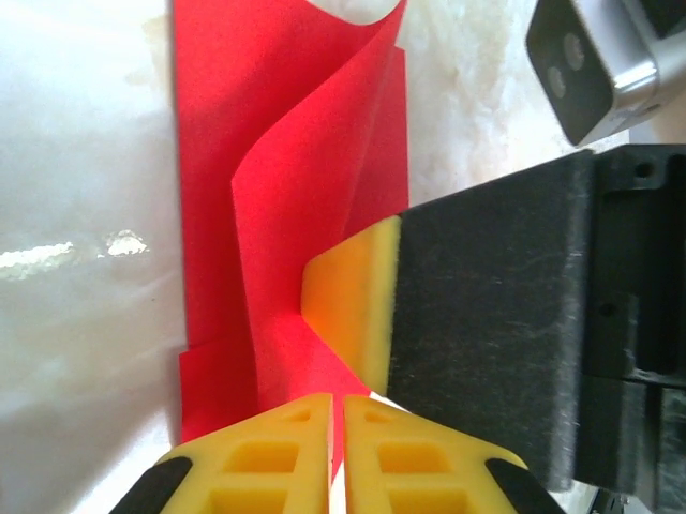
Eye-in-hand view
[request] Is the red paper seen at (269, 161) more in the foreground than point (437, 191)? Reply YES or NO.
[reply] YES.
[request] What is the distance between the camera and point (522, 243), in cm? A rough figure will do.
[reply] About 7 cm from the camera.
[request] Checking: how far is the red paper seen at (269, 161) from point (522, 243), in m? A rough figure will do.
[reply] roughly 0.07 m
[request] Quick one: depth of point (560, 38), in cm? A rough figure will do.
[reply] The depth is 9 cm.
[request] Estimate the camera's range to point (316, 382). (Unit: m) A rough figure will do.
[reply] Roughly 0.13 m from the viewpoint.
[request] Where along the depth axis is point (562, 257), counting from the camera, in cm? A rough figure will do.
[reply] Approximately 6 cm.
